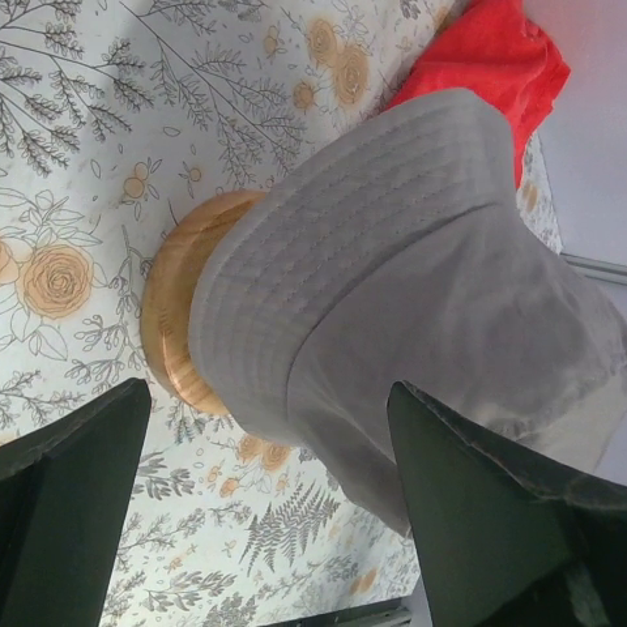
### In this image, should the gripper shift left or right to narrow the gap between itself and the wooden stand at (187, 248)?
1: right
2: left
2

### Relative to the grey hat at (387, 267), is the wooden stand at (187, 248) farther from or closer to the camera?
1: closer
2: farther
2

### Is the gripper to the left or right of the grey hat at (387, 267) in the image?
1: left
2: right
1

